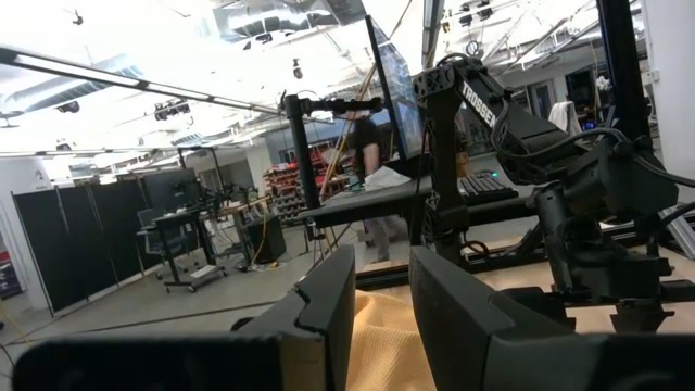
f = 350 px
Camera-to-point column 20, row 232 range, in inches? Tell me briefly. About 156.6 in.
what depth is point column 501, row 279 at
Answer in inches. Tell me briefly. About 25.8 in.
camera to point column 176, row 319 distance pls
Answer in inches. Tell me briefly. The depth is 128.5 in.
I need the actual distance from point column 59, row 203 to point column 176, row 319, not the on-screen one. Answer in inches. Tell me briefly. Best guess: 91.7 in.
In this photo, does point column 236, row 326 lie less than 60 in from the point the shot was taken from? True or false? true
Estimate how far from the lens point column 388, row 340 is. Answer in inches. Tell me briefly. 16.3 in.
